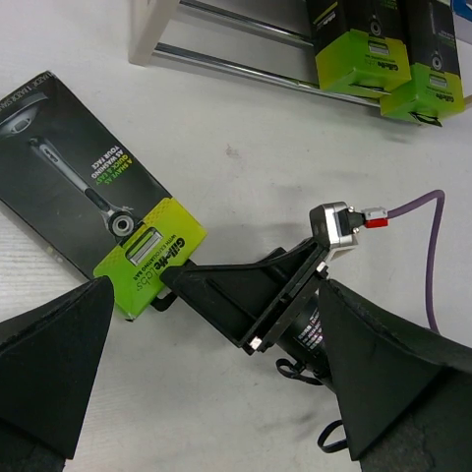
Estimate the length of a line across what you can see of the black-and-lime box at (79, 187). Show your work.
True span: about 9.8 cm
Endpoints: (33, 234), (122, 145)
Apparent span = sqrt((122 - 33)^2 + (234 - 145)^2) = 126 px
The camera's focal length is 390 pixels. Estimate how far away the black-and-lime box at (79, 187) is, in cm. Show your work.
Depth = focal length * true span / apparent span = 390 * 9.8 / 126 = 30.3 cm
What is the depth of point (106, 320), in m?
0.141
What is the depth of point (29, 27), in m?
0.342
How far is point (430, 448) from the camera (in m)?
0.069
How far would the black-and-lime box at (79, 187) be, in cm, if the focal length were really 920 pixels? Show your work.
Depth = focal length * true span / apparent span = 920 * 9.8 / 126 = 71.6 cm
